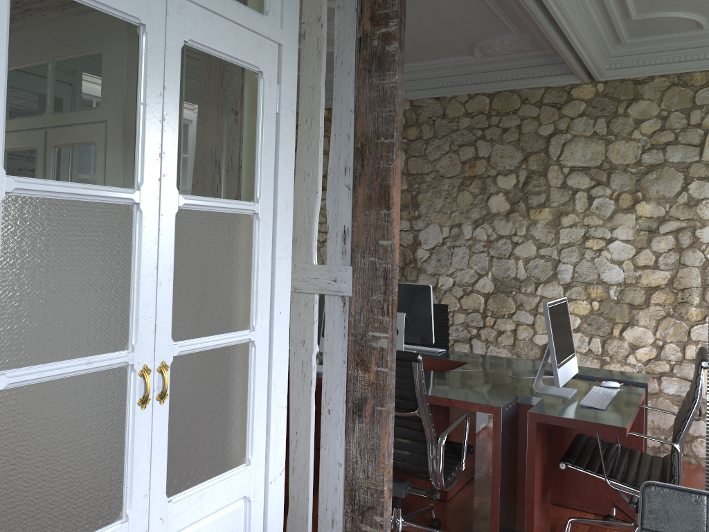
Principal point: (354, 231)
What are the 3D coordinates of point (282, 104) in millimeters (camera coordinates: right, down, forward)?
(-256, -450, 2166)

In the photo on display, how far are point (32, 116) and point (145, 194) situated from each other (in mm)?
353

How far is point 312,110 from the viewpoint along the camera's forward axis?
2554 millimetres

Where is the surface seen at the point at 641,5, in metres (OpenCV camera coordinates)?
(1.77, -1.39, 3.77)

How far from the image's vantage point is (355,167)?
243 cm

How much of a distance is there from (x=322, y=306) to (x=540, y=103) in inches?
95.4

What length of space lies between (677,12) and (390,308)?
2.95 meters

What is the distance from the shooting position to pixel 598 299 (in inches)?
184

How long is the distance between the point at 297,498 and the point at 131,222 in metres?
1.48

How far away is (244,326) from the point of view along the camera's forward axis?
205 centimetres

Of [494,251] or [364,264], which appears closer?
[364,264]

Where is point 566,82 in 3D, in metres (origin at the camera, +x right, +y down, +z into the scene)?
(1.67, -1.17, 4.81)

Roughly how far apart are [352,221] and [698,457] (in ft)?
11.3

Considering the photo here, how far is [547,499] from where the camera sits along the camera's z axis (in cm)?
303

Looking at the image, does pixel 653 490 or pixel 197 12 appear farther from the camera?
pixel 197 12

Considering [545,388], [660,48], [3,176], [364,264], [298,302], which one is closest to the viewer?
[3,176]

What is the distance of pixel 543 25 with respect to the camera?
140 inches

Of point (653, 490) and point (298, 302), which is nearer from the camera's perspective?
point (653, 490)

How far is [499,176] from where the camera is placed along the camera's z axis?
5067 mm

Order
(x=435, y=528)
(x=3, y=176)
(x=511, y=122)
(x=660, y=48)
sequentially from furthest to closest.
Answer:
(x=511, y=122)
(x=660, y=48)
(x=435, y=528)
(x=3, y=176)

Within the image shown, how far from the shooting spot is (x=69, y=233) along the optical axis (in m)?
1.49

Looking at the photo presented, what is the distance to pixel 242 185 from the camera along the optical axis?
2031 millimetres

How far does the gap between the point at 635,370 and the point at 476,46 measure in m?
2.68
